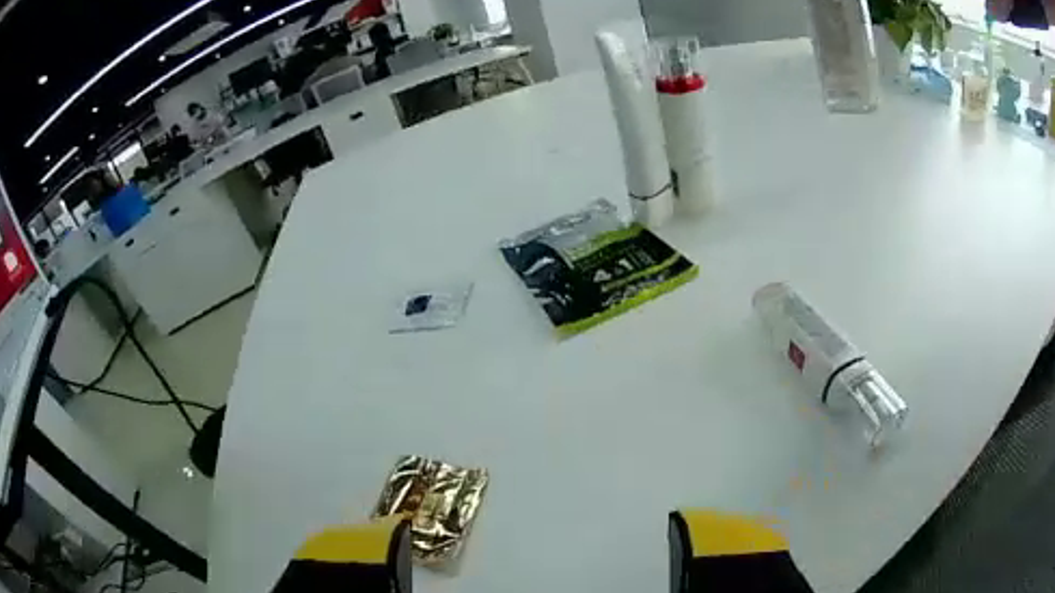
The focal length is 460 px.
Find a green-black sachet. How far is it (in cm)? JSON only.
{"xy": [596, 268], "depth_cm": 35.7}
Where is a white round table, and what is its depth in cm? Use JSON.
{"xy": [471, 173], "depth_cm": 62.3}
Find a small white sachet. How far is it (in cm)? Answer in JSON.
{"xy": [434, 309], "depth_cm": 37.5}
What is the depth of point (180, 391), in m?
1.746
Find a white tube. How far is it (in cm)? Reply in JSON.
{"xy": [637, 121], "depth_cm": 32.7}
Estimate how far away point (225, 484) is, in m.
0.269
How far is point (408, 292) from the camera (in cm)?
40.7
